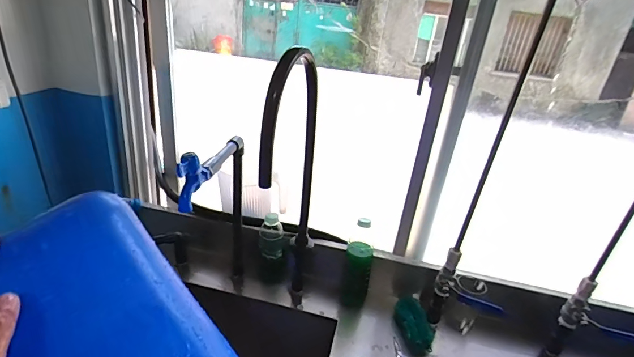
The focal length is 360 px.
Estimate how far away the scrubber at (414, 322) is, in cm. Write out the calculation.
Endpoints: (402, 297), (429, 352)
Real span ≈ 13.3 cm
Span in pixels = √((429 - 402)² + (352 - 297)²) = 61 px
Distance = focal length × real span / span in pixels = 360 × 13.3 / 61 = 78.5 cm
